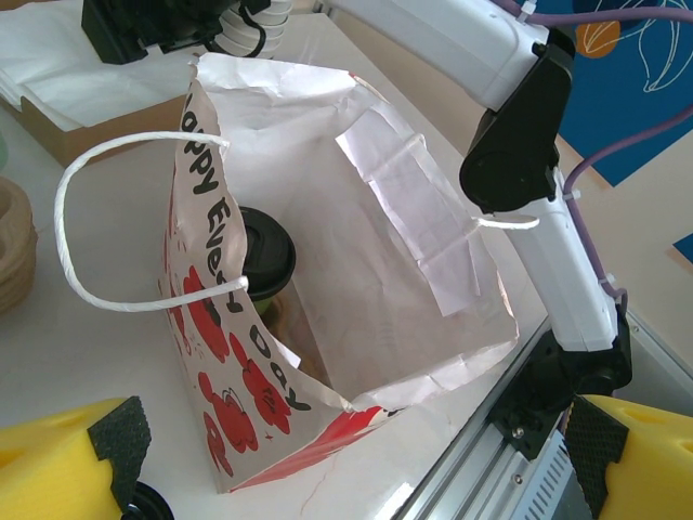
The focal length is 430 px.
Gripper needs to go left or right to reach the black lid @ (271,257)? Left, judging by the image.
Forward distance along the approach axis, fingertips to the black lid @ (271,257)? Roughly 23.3 cm.
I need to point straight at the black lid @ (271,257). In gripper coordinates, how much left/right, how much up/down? It's 6.3 cm left and 7.2 cm down.
